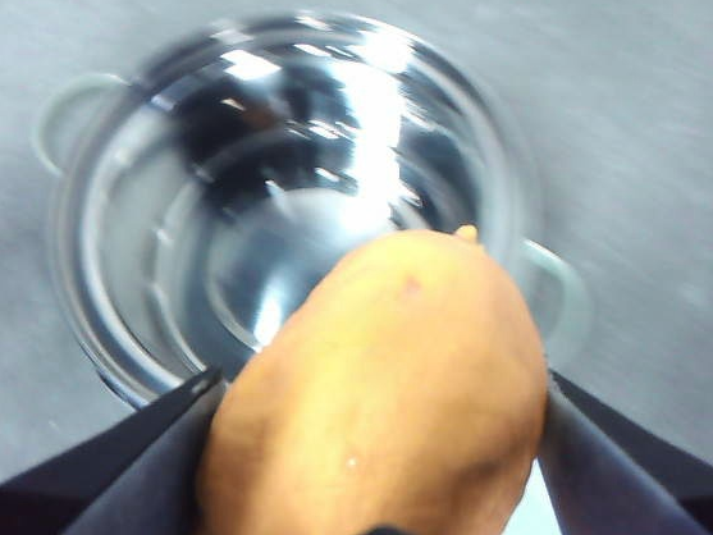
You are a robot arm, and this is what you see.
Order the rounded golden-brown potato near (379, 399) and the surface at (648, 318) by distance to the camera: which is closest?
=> the rounded golden-brown potato near (379, 399)
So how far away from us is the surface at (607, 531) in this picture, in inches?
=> 3.8 inches
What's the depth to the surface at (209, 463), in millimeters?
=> 104 millimeters
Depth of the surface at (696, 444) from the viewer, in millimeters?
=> 374 millimeters
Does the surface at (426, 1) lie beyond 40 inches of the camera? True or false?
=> false
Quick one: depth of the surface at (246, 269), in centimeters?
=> 39.3 centimeters
